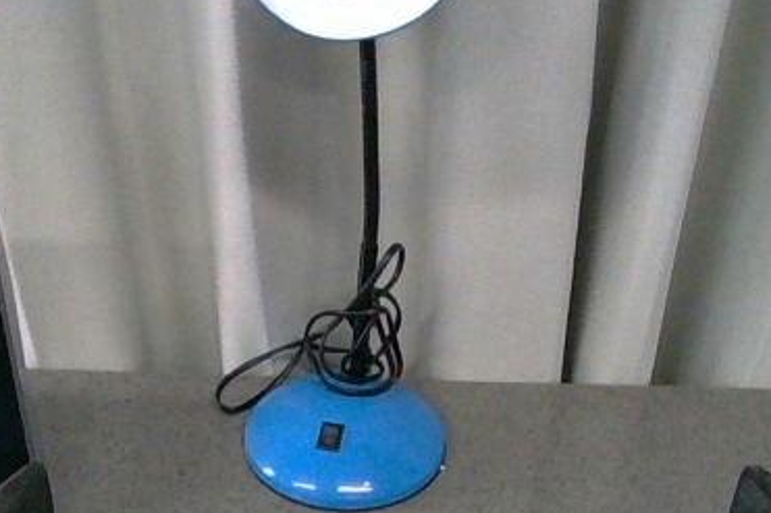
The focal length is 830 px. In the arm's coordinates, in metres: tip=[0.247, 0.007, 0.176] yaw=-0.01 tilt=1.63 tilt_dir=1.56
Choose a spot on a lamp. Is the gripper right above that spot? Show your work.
Lamp: at (346, 441)
Where the gripper would land: below the image
Offset right in the image ~ 0.008 m
Offset up in the image ~ 0.360 m
Image right, in the arm's axes = (cos(yaw), sin(yaw)) = (cos(-0.01), sin(-0.01)) = (1.000, -0.010)
Image up, in the arm's axes = (-sin(yaw), cos(yaw)) = (0.010, 1.000)
Move = offset right * image right + offset up * image up = 0.008 * (1.000, -0.010) + 0.360 * (0.010, 1.000) = (0.012, 0.360) m
Goal = tip + move = (0.247, 0.007) + (0.012, 0.360) = (0.259, 0.367) m
Length of the move = sqrt(0.012**2 + 0.360**2) = 0.360 m
Lined up (within 0.02 m)? 0.360 >= 0.02, so no
